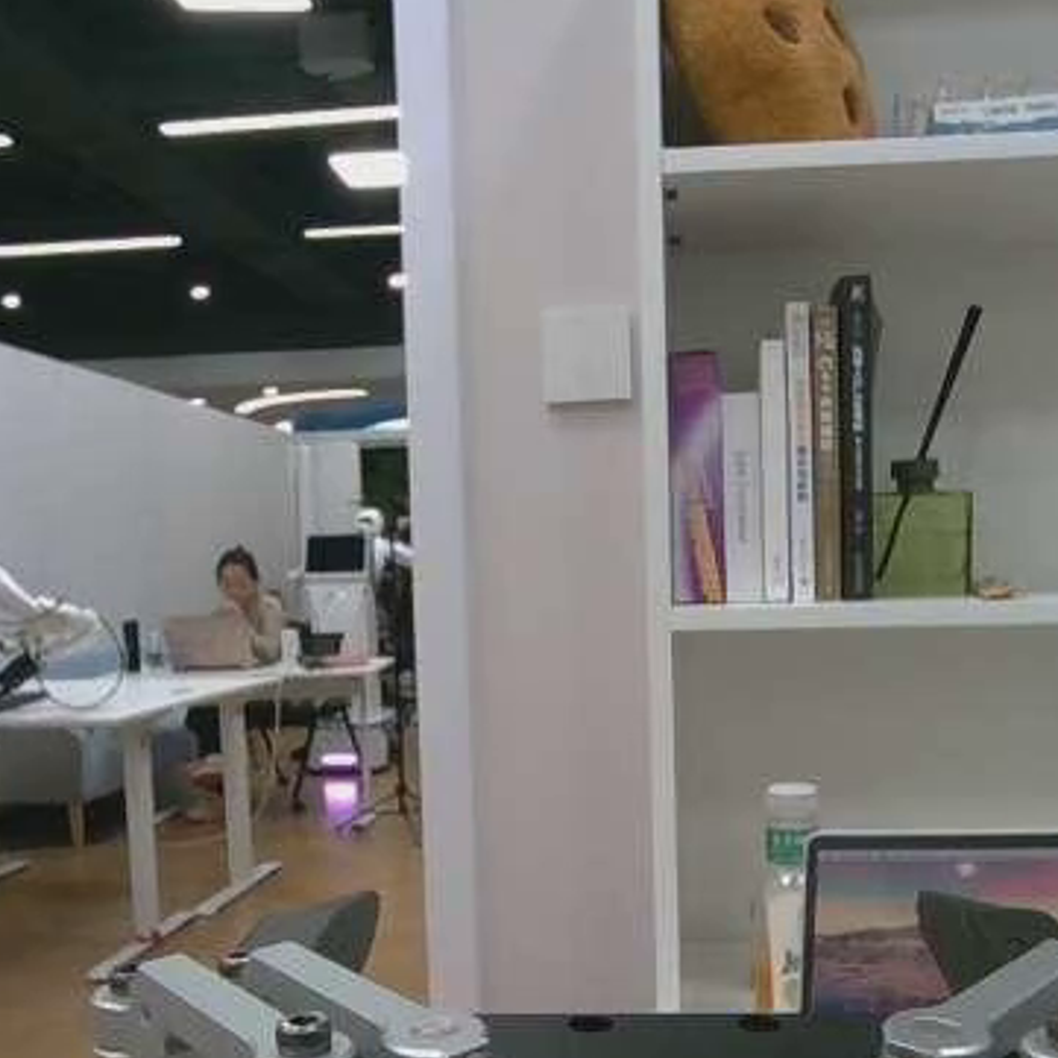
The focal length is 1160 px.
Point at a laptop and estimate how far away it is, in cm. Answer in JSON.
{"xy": [212, 640], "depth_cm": 455.8}
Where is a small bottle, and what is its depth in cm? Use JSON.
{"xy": [792, 807], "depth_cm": 88.8}
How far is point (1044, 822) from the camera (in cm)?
111.9
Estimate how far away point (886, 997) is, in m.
0.800
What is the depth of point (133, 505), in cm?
542.5
